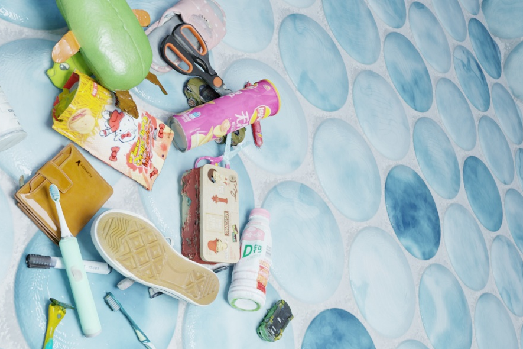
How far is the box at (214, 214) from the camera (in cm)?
95.5
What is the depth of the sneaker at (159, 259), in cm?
84.1
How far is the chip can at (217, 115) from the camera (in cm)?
99.9
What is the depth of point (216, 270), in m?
0.921
